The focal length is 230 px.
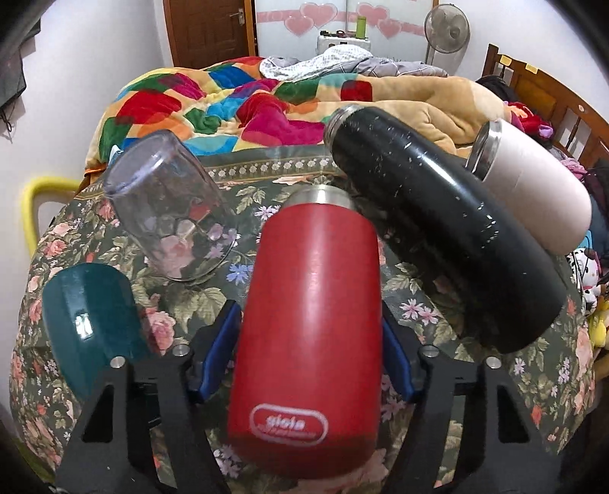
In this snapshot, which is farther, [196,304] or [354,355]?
[196,304]

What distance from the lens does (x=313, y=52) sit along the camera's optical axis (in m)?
1.34

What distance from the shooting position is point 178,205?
0.364 ft

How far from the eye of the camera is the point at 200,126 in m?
0.45

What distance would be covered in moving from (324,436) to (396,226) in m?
0.14

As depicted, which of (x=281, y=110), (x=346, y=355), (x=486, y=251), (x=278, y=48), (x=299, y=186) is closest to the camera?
(x=346, y=355)

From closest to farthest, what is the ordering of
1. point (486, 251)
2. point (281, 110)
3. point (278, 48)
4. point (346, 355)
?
point (346, 355) → point (486, 251) → point (281, 110) → point (278, 48)

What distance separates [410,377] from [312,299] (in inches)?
1.70

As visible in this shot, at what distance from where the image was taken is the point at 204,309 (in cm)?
13.0

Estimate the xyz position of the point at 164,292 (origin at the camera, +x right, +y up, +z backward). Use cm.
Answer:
(-9.6, -3.3, -13.7)

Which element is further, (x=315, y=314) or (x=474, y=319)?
(x=474, y=319)

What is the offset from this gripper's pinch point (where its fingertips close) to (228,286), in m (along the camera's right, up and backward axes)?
(-0.047, 0.009, -0.006)

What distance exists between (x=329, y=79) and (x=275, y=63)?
0.30m

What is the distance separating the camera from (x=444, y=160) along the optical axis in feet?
0.37

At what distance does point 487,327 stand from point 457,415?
0.05 meters

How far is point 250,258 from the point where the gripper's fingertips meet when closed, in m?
0.05

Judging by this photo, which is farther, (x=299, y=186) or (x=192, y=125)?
(x=192, y=125)

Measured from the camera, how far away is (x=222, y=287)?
0.448 ft

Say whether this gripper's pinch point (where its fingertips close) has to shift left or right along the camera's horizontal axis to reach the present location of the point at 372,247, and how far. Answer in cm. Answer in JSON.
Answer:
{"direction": "right", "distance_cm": 2.9}

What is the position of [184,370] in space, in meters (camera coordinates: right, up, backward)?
(-0.041, -0.042, -0.063)

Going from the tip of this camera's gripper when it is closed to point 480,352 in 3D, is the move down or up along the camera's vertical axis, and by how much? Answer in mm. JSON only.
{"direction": "down", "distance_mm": 32}

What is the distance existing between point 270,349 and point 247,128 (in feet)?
1.24

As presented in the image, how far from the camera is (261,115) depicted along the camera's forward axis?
370mm

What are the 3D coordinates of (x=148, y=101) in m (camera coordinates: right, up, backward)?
(-0.367, 0.336, -0.378)

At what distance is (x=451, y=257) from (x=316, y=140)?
34.0cm

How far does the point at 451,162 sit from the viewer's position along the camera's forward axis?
0.367ft

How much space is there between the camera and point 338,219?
9.2 cm
